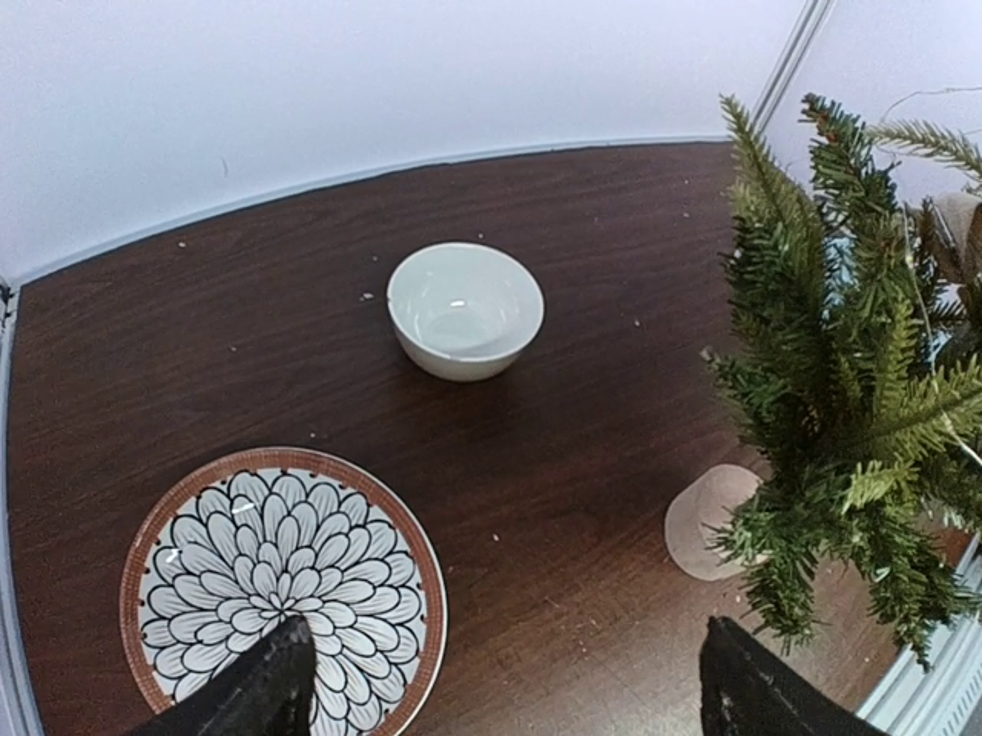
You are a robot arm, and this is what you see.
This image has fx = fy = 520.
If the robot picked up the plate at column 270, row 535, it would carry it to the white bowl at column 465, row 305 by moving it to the right in the frame.
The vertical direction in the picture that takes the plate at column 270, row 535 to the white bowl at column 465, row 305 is up.
